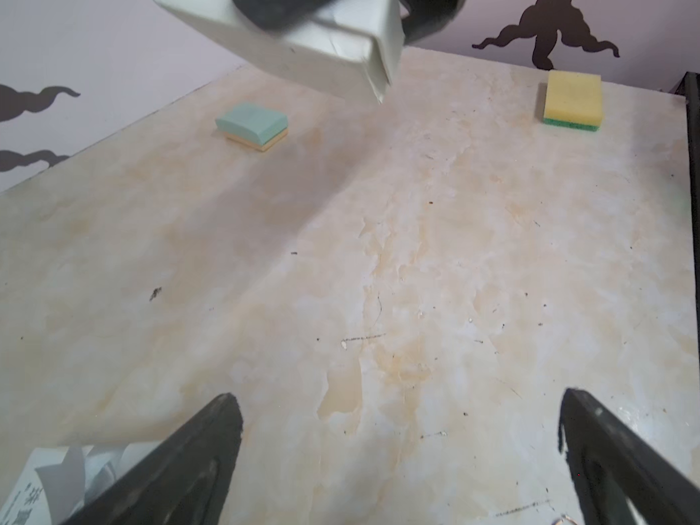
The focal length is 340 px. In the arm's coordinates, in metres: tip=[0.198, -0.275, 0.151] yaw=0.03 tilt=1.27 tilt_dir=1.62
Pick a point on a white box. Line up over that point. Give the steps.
White box: at (276, 50)
Where the gripper would land: (412, 504)
Error right in the picture ≈ -0.036 m
Error up in the picture ≈ 0.082 m
Picture right, in the arm's axes = (cos(yaw), sin(yaw)) = (cos(0.03), sin(0.03)) = (1.000, 0.030)
Picture up, in the arm's axes = (-sin(yaw), cos(yaw)) = (-0.030, 1.000)
Move = error right × picture right + error up × picture up = -0.036 × (1.000, 0.030) + 0.082 × (-0.030, 1.000) = (-0.038, 0.081) m
New position = tip + move = (0.198, -0.275) + (-0.038, 0.081) = (0.160, -0.194) m
Distance to move = √((-0.038)² + 0.081²) = 0.089 m
Lined up before moving (within 0.02 m)? 0.089 ≥ 0.02, so no
